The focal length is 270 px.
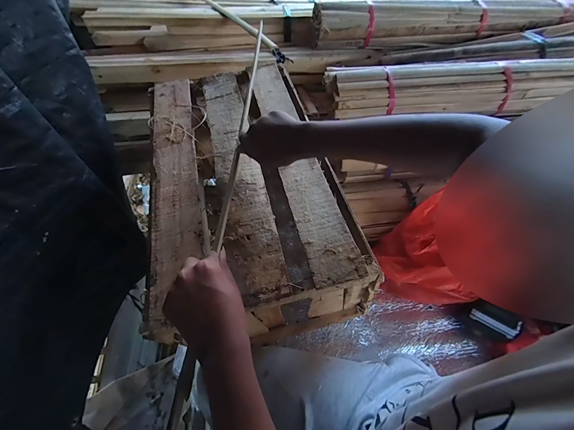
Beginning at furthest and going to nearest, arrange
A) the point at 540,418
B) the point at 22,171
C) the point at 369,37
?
the point at 369,37 > the point at 22,171 > the point at 540,418

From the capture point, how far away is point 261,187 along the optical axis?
49.5cm

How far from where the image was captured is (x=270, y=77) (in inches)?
26.44

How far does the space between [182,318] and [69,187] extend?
0.426m

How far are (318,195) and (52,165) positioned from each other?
0.482 metres

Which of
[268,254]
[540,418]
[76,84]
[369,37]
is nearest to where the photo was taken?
[540,418]

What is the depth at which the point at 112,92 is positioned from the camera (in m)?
1.004

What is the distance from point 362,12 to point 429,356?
0.997m

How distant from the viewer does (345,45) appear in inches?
36.03

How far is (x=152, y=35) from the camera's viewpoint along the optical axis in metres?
0.972

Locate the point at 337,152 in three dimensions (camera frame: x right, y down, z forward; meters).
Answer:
(0.075, -0.094, 0.409)

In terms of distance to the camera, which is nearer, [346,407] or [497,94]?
[346,407]

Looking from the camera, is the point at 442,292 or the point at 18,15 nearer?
the point at 18,15

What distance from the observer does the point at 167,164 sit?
1.783 feet

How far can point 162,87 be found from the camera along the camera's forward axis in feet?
2.262

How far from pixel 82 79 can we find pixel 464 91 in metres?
0.908

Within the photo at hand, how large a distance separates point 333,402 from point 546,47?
1.136m

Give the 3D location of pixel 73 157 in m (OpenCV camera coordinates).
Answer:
(-0.414, -0.112, 0.534)

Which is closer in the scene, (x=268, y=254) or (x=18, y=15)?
(x=268, y=254)

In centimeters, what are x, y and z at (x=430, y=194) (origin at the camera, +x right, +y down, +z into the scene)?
(38.3, -5.6, 73.4)

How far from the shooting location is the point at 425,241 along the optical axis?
662mm

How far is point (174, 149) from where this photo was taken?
56.6 cm

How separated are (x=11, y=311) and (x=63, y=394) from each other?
24.8cm
